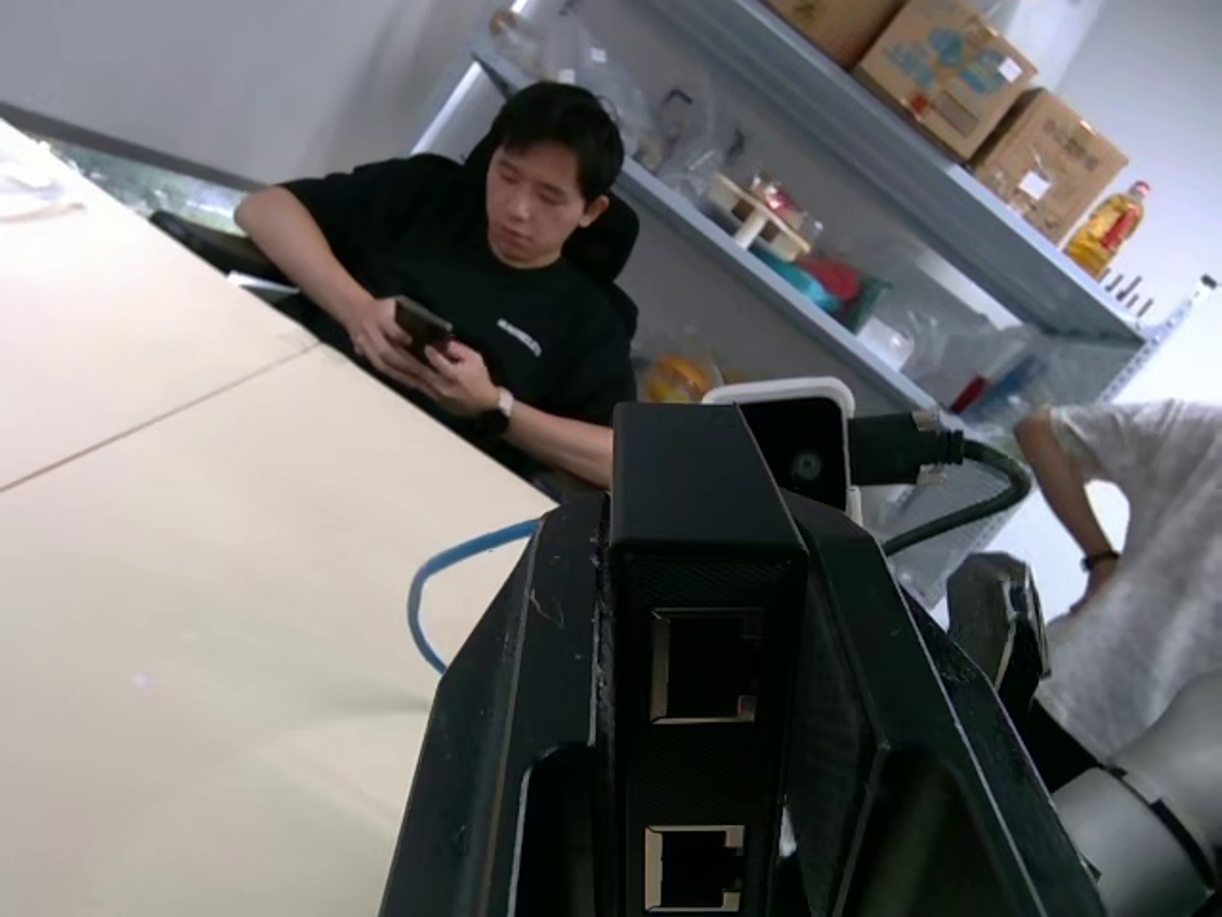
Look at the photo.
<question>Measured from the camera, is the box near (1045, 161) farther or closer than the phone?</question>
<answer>Farther.</answer>
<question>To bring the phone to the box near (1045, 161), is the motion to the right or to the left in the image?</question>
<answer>Right.</answer>
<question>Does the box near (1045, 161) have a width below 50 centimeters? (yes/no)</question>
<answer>Yes.</answer>
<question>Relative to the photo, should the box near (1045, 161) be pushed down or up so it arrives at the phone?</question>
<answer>Down.</answer>
